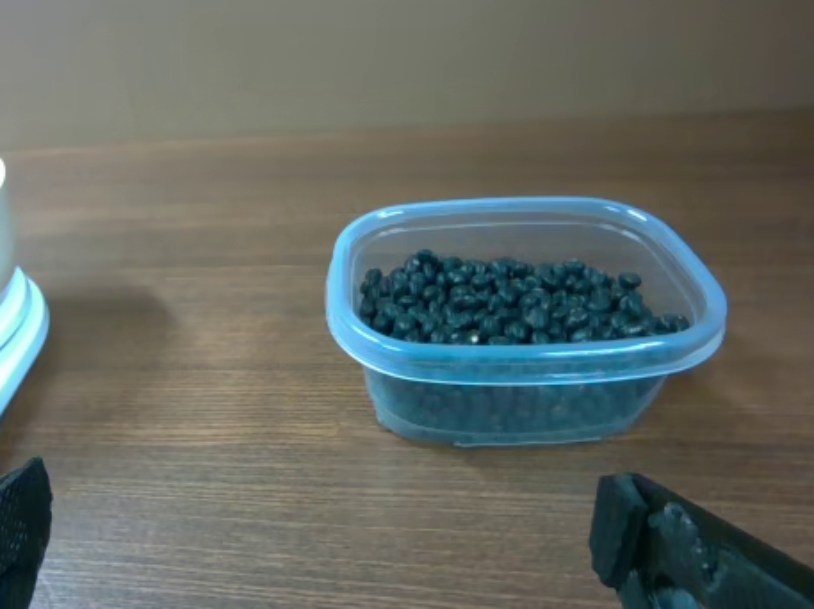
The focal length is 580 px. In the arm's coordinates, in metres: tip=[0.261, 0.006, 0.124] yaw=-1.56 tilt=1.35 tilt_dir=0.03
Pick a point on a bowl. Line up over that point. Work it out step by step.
Bowl: pixel (547, 394)
Where the gripper would land: below the image
Offset right in the image ≈ 0.080 m
Offset up in the image ≈ 0.105 m
Image right, in the arm's axes = (cos(yaw), sin(yaw)) = (cos(-1.56), sin(-1.56)) = (0.011, -1.000)
Image up, in the arm's axes = (-sin(yaw), cos(yaw)) = (1.000, 0.011)
Move = offset right * image right + offset up * image up = 0.080 * (0.011, -1.000) + 0.105 * (1.000, 0.011) = (0.106, -0.079) m
Goal = tip + move = (0.261, 0.006) + (0.106, -0.079) = (0.367, -0.073) m
Length of the move = sqrt(0.106^2 + (-0.079)^2) = 0.132 m
Already lined up (within 0.02 m)? 0.132 >= 0.02, so no
